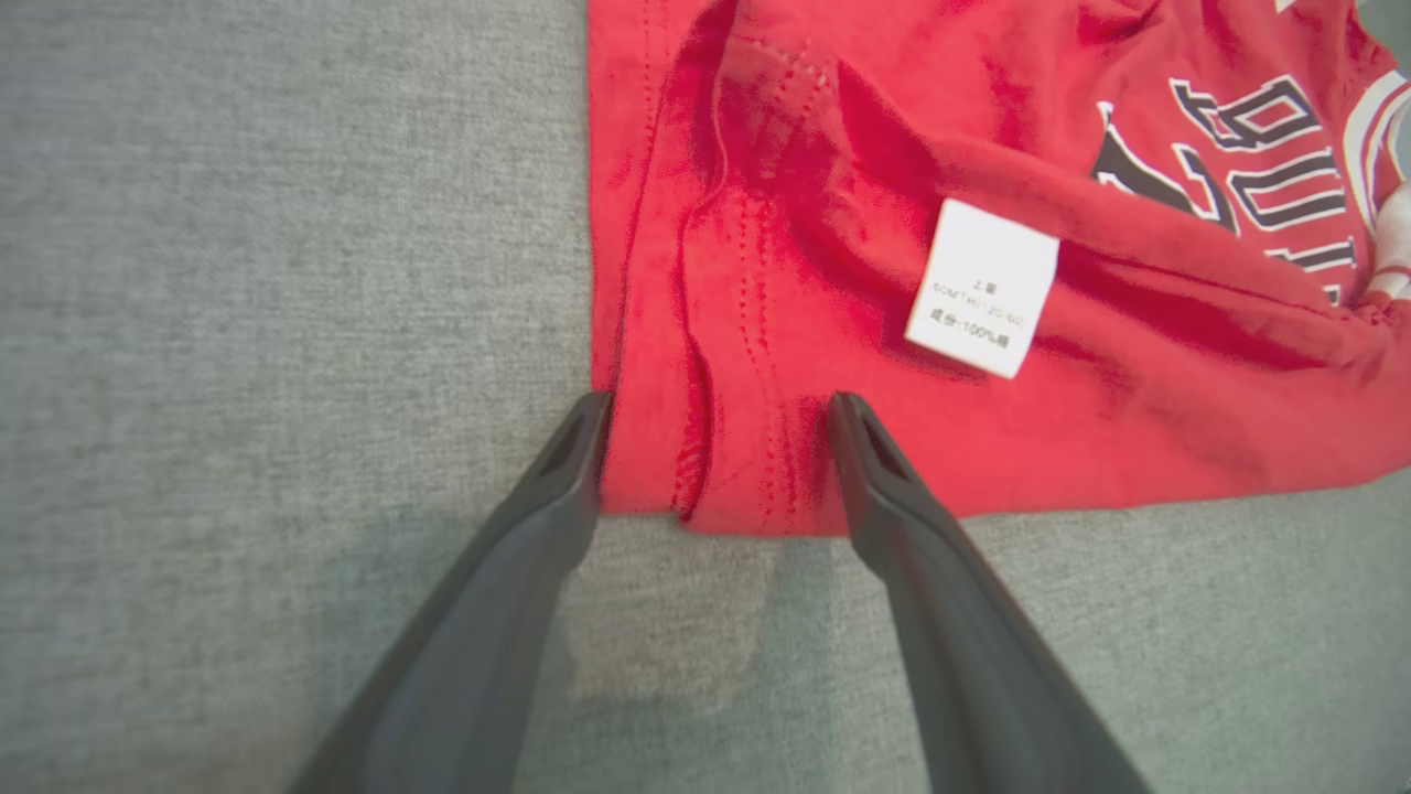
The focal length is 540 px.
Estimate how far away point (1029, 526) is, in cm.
12.5
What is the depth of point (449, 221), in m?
0.097
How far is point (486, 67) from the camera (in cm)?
10.7
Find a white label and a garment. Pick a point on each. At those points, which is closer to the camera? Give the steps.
White label: at (992, 263), depth ≈ 10.9 cm
Garment: at (1163, 128), depth ≈ 17.3 cm
Depths: 10.9 < 17.3
Closer: white label
